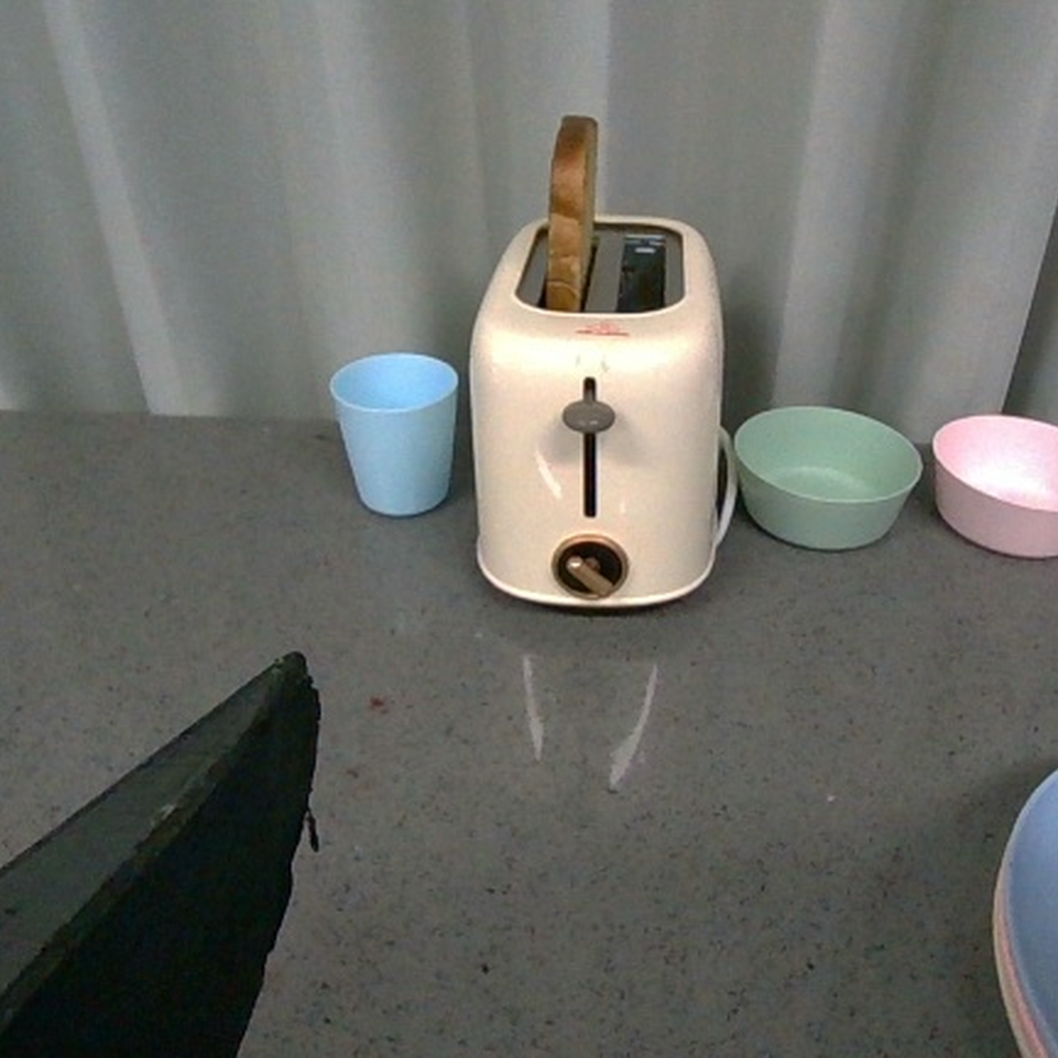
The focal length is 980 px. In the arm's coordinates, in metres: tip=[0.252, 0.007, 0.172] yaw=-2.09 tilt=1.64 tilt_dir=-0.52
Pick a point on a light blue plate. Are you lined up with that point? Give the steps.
Light blue plate: pixel (1056, 880)
Going straight down, the gripper lands: below the image
Error right in the image ≈ 0.168 m
Error up in the image ≈ 0.195 m
Image right, in the arm's axes = (cos(yaw), sin(yaw)) = (cos(-2.09), sin(-2.09)) = (-0.496, -0.868)
Image up, in the arm's axes = (-sin(yaw), cos(yaw)) = (0.868, -0.496)
Move = error right × image right + error up × image up = 0.168 × (-0.496, -0.868) + 0.195 × (0.868, -0.496) = (0.086, -0.243) m
New position = tip + move = (0.252, 0.007) + (0.086, -0.243) = (0.338, -0.236) m
Distance to move = √(0.086² + (-0.243)²) = 0.258 m
Lined up (within 0.02 m)? 0.258 ≥ 0.02, so no
